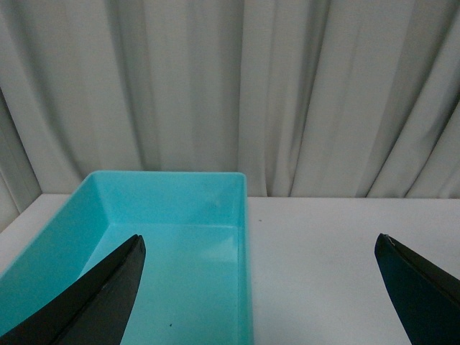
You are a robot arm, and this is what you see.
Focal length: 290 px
Seen from the camera, the teal bin seen at (243, 215) lies at a depth of 378 millimeters.
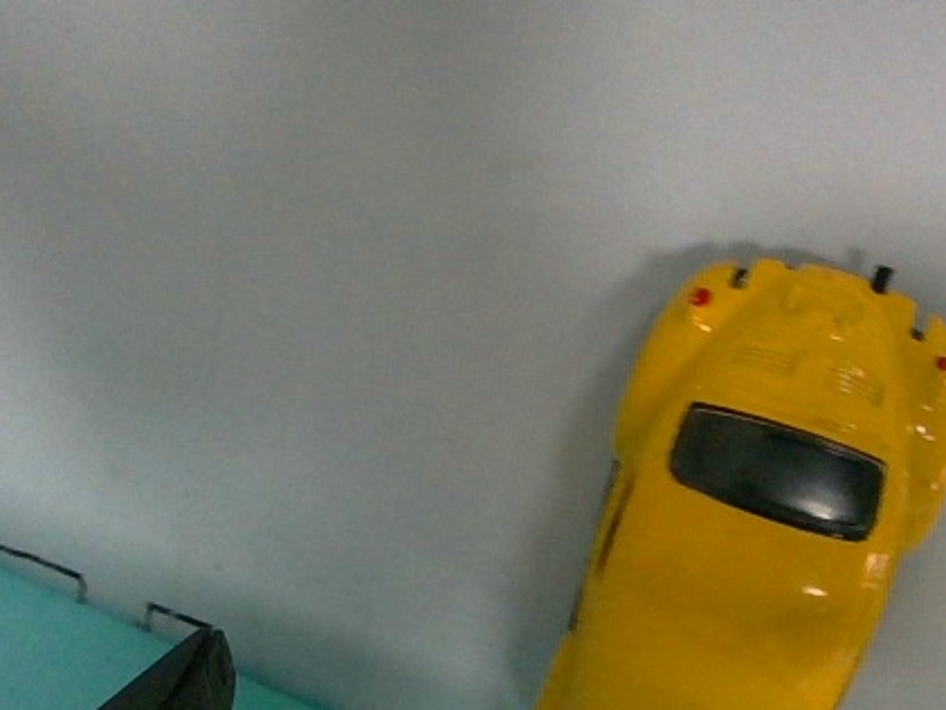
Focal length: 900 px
Seen from the camera, the toy seen at (758, 556) lies at a depth of 109 millimeters.
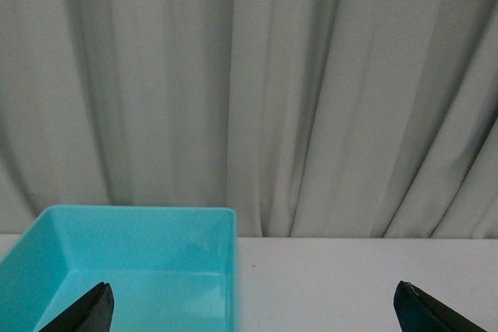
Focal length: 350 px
Seen from the camera, the turquoise bin seen at (232, 260) lies at a depth of 378 millimeters.
